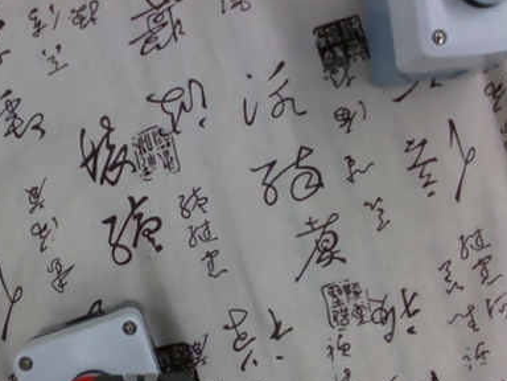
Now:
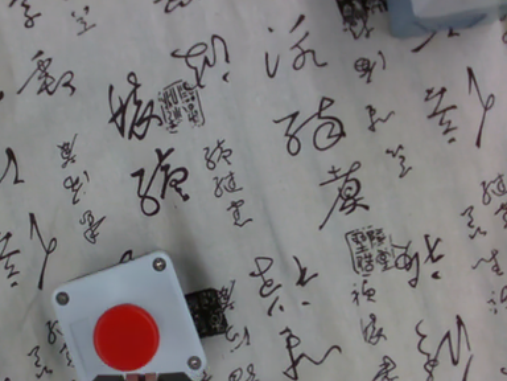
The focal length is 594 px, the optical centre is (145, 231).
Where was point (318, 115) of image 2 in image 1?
[296, 165]
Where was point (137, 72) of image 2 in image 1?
[111, 115]
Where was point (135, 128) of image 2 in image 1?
[107, 174]
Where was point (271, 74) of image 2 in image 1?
[249, 121]
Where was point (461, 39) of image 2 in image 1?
[443, 89]
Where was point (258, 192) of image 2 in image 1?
[233, 242]
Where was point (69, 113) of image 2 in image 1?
[38, 156]
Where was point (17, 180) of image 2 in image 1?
out of view
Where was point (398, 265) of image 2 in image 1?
[374, 319]
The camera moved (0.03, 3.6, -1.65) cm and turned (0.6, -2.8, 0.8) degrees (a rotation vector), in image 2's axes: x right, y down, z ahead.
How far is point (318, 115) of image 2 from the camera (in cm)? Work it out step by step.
Match in image 1: (296, 165)
Lens distortion: small
With the camera's turn undone = (296, 165) rotated by (-0.6, 2.8, -0.8) degrees = (326, 168)
Disparity in y = 168 - 115 = 53 px
Pixels from centre = 168 - 231 = -63 px
Depth = (focal length · move down - pixels from centre · move ahead) / disparity = (594 · 3.6 - (-63) · (-1.65)) / 53 = (2138.4 - 103.95) / 53 = 2034.45 / 53 = 38.4 cm
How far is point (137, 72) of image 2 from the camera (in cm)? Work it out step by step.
Match in image 1: (111, 115)
Lens distortion: small
With the camera's turn undone = (111, 115) rotated by (-0.6, 2.8, -0.8) degrees = (139, 122)
Disparity in y = 122 - 72 = 50 px
Pixels from centre = 122 - 231 = -109 px
Depth = (focal length · move down - pixels from centre · move ahead) / disparity = (594 · 3.6 - (-109) · (-1.65)) / 50 = (2138.4 - 179.85) / 50 = 1958.55 / 50 = 39.2 cm
